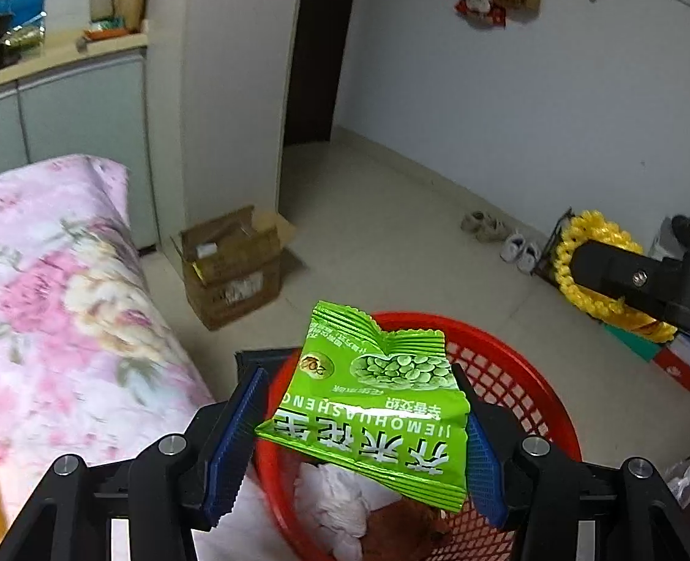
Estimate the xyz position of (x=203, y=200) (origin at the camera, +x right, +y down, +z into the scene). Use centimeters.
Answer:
(-38.9, -21.9, 97.2)

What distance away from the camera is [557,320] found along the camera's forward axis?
1.309m

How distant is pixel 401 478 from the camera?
8.8 centimetres

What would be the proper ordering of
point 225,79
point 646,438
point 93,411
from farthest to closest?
point 646,438 > point 225,79 > point 93,411

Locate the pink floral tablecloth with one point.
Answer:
(14, 315)

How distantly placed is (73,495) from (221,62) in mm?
928

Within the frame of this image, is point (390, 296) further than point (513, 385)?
Yes

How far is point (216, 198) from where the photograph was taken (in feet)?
3.263

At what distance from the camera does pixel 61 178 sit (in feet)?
1.057

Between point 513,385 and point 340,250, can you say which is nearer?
point 513,385

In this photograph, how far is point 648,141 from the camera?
1.096m

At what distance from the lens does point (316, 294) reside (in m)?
1.225

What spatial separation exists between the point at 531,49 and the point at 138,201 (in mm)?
1697

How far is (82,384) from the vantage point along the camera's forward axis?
0.523ft

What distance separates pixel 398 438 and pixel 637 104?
170.4 cm

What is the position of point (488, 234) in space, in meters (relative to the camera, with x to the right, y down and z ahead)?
(0.650, -0.209, 1.614)

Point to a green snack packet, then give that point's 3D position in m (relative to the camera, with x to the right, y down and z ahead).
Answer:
(372,413), at (0.007, 0.034, 0.091)

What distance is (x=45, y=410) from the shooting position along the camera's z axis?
0.463 ft

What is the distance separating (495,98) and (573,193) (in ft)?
1.887
